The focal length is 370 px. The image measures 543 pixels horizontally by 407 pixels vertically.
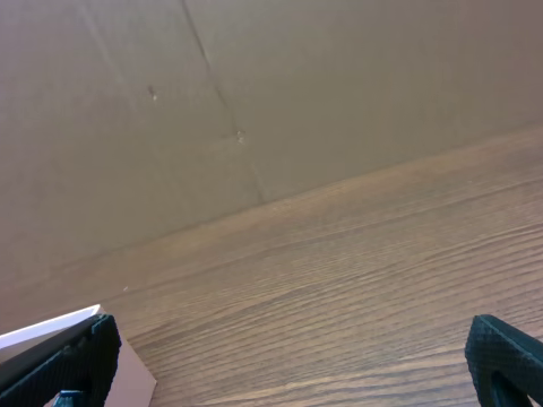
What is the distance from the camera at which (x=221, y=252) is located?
0.554 meters

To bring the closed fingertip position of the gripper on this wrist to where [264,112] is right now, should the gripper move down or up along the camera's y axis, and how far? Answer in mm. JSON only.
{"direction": "up", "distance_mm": 178}

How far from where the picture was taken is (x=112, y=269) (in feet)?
2.082

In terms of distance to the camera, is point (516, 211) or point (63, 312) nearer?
point (516, 211)

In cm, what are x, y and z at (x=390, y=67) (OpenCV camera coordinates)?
(17.8, -20.3, 53.7)

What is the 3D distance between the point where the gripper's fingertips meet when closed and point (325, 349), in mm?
254

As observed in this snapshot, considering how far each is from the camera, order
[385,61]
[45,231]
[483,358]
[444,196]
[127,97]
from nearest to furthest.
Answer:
[483,358] < [444,196] < [385,61] < [127,97] < [45,231]

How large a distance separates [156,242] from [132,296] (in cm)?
15.7

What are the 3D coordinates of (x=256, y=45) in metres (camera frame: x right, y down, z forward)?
(-0.022, -0.231, 0.535)

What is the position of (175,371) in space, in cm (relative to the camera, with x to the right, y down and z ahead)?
(-9.5, 16.7, 36.8)

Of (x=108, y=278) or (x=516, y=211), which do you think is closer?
(x=516, y=211)

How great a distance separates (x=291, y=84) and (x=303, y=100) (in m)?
0.031

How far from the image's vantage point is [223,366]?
35.0 centimetres

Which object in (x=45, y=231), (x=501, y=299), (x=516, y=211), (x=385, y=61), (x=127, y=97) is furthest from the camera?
(x=45, y=231)

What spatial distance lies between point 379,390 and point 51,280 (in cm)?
63.3

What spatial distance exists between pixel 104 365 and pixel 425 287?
1.052ft

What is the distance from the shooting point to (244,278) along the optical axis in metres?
0.470

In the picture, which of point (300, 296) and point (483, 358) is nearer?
point (483, 358)

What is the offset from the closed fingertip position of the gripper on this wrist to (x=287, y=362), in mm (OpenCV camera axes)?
(11, 108, 233)

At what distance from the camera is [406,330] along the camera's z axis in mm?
311

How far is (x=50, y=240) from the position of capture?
0.700 metres

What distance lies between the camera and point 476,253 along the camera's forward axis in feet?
1.188

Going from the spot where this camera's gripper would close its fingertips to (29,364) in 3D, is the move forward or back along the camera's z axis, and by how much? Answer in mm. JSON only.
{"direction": "back", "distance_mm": 26}

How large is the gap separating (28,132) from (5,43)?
134 mm

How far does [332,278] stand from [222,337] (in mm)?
134

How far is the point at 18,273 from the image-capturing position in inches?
29.03

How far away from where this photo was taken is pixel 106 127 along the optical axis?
0.600 metres
